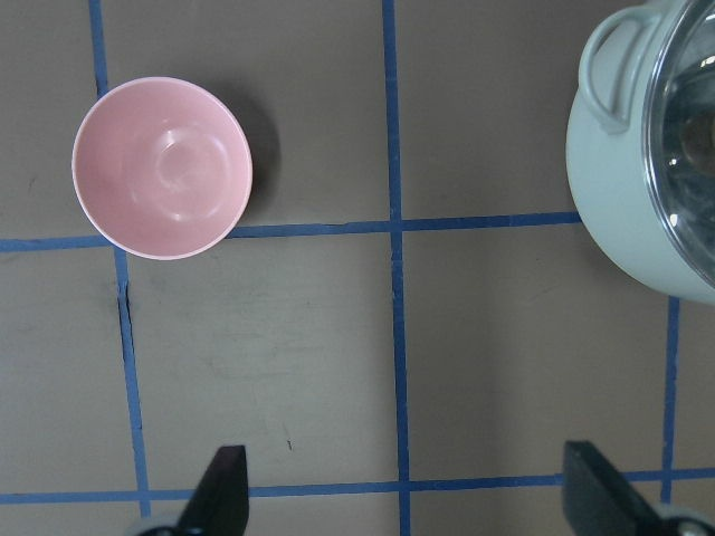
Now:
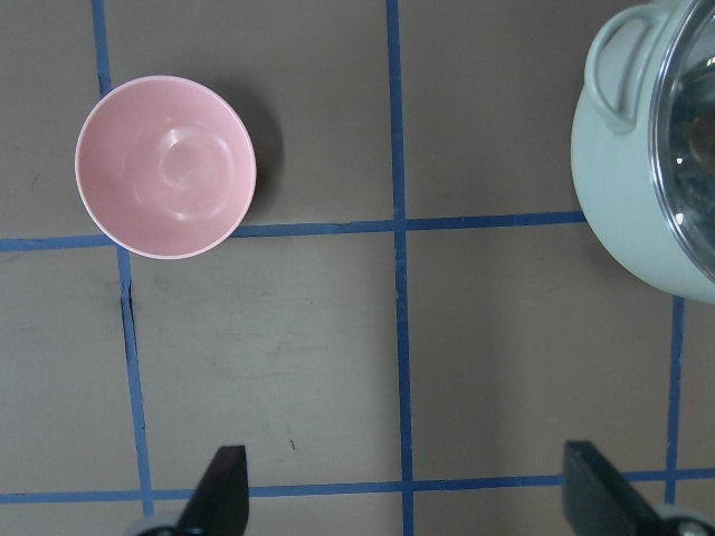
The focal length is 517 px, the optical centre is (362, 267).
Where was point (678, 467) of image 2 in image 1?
[674, 467]
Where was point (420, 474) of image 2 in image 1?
[417, 474]
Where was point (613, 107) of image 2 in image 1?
[607, 108]
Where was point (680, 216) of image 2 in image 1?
[674, 217]
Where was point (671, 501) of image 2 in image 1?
[668, 501]
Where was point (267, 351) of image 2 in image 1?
[264, 351]
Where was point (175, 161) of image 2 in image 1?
[172, 162]
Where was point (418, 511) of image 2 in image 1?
[415, 512]
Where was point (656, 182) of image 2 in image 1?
[649, 182]
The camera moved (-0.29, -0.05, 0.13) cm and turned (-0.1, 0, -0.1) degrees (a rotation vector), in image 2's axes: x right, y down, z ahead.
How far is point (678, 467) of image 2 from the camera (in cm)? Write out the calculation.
Match in image 1: (674, 467)
Lens distortion: small
Corrected for the turn = (674, 467) rotated by (0.1, 0, 0.1) degrees = (673, 467)
Disparity in x = 673 - 678 = -5 px, too small to triangulate
Estimated depth ≈ 46.6 cm
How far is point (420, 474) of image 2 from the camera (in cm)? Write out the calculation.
Match in image 1: (417, 474)
Lens distortion: small
Corrected for the turn = (417, 474) rotated by (0.1, 0, 0.1) degrees = (417, 473)
Disparity in x = 417 - 420 = -3 px, too small to triangulate
Estimated depth ≈ 47.0 cm
